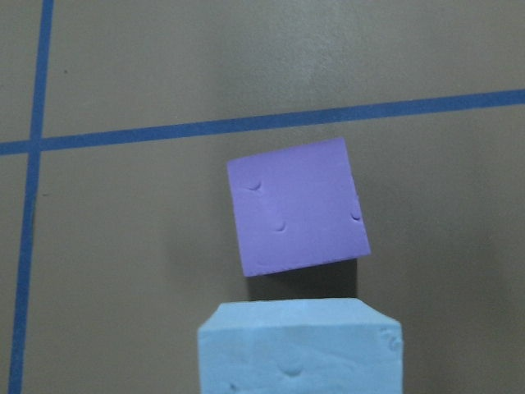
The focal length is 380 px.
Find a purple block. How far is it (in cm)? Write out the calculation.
Location: (298, 209)
Opposite edges: (235, 220), (357, 195)
Apparent size = sqrt((357 - 235)^2 + (220 - 195)^2) = 125 px
Real size: about 6.4 cm
Distance from the camera = focal length * real size / apparent size = 380 * 6.4 / 125 = 19.5 cm
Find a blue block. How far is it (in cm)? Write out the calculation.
Location: (330, 345)
Opposite edges: (198, 346), (402, 346)
Apparent size = 402 - 198 = 204 px
Real size: about 6.5 cm
Distance from the camera = focal length * real size / apparent size = 380 * 6.5 / 204 = 12.1 cm
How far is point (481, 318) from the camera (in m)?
0.23
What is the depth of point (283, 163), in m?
0.20
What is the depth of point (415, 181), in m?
0.25
